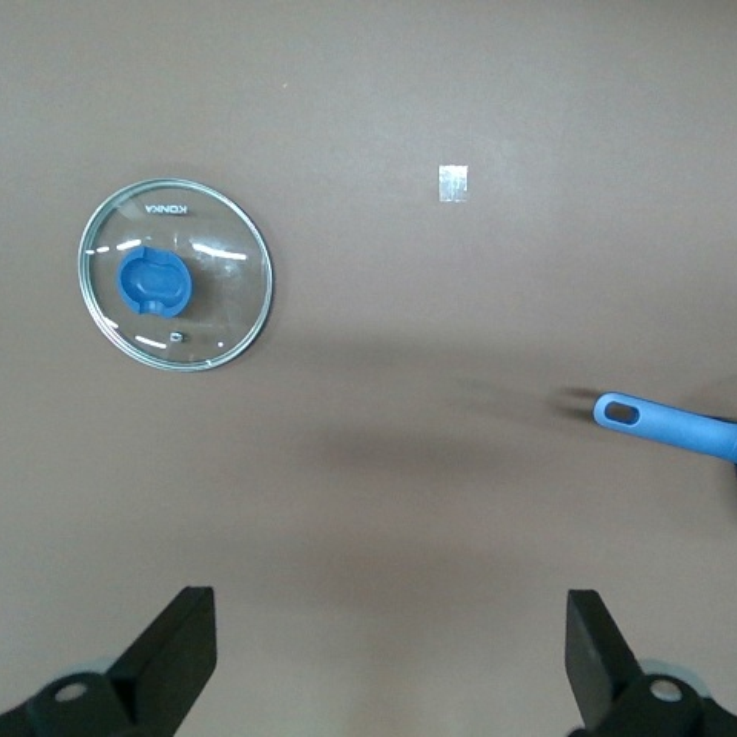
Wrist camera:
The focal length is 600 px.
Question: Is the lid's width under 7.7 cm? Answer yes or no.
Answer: No

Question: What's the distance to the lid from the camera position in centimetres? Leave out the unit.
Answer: 48.6

